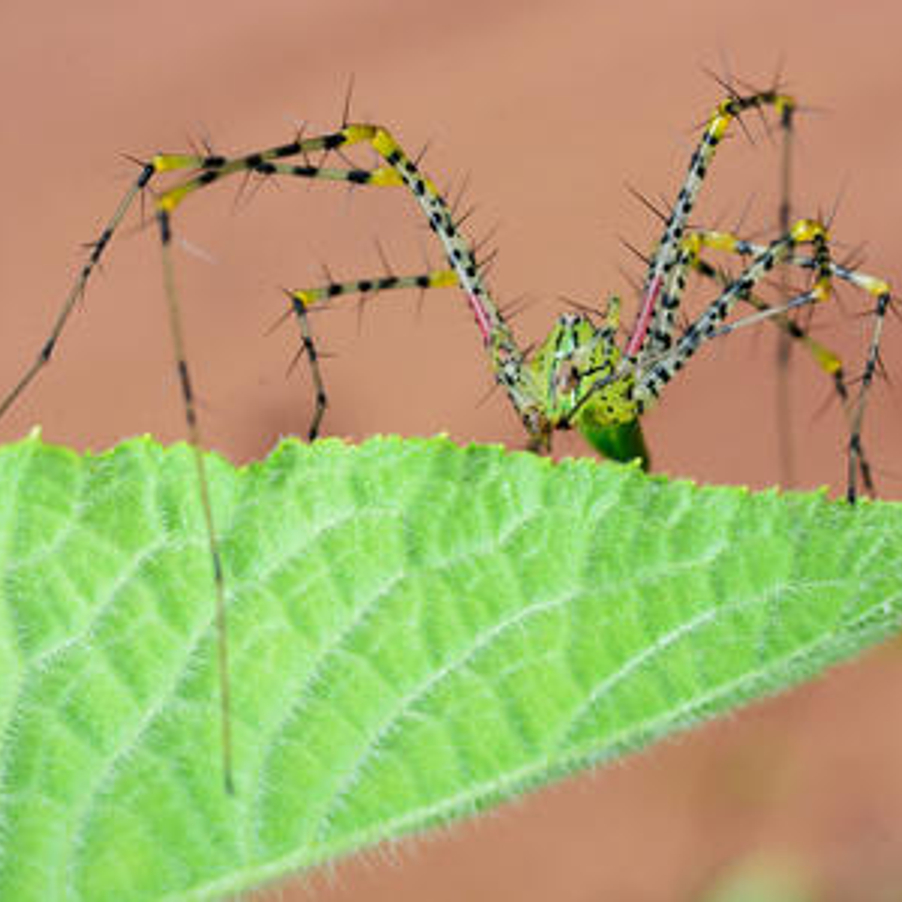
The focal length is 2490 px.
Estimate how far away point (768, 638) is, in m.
0.084
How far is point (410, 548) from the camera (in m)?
0.085
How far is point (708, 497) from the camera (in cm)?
8.5
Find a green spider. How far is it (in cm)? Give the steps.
Position in the image: (569, 353)
Edges: (64, 308), (885, 308)
Size in the image = 885 - 64 = 821 px
Physical size ~ 4.0 cm
Distance from the camera = focal length * physical size / size in the image = 2490 * 4.0 / 821 = 12.1 cm
